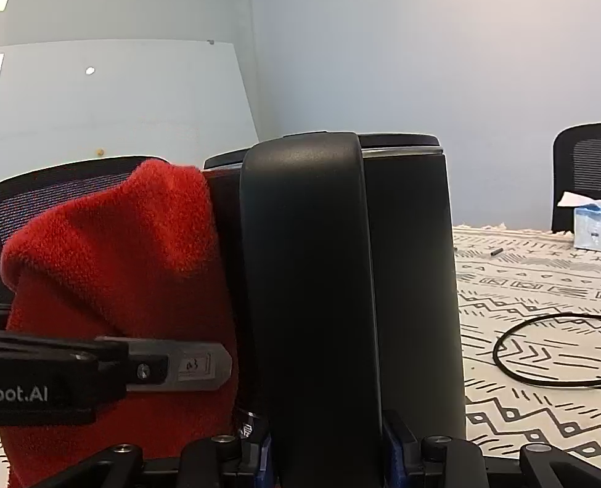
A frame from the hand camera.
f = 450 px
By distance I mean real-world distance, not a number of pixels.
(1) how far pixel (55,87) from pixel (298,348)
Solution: 1.83 m.
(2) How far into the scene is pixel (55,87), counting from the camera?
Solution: 1.51 m.
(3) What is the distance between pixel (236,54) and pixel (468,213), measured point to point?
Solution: 1.40 m.
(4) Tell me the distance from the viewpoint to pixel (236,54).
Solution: 2.17 m.
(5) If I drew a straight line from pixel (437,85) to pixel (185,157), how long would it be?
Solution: 1.07 m.
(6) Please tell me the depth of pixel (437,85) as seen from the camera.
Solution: 1.63 m.
